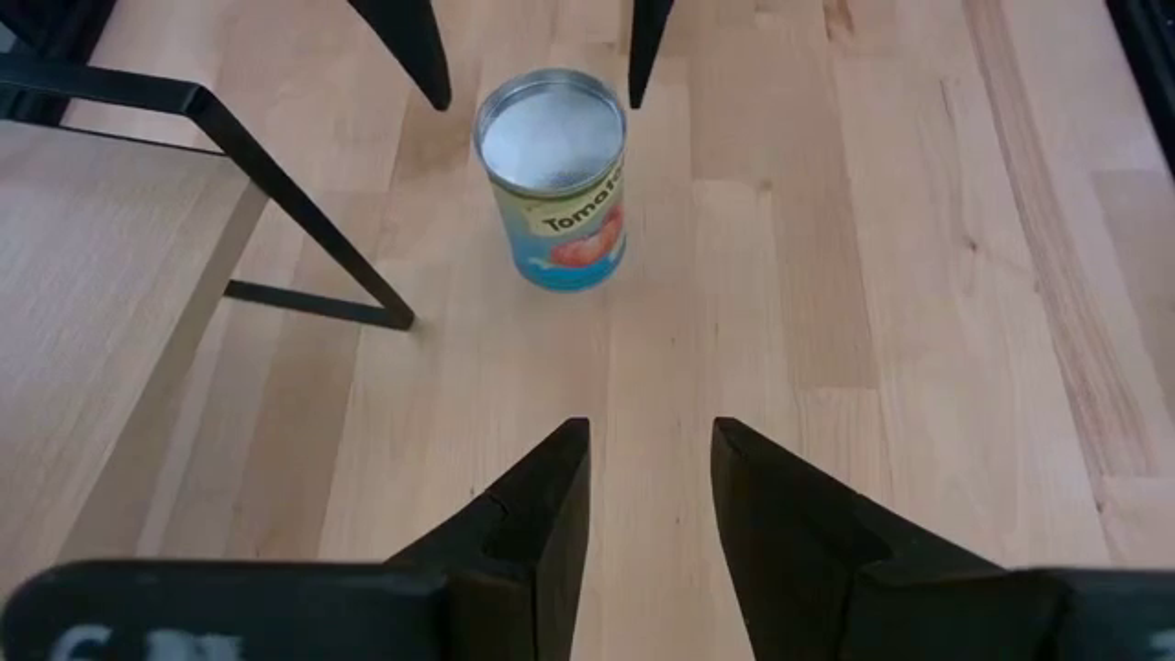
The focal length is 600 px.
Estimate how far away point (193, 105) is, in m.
0.17
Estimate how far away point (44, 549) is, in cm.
15.5
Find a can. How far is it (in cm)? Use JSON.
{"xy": [553, 125], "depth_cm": 25.7}
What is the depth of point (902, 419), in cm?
30.2
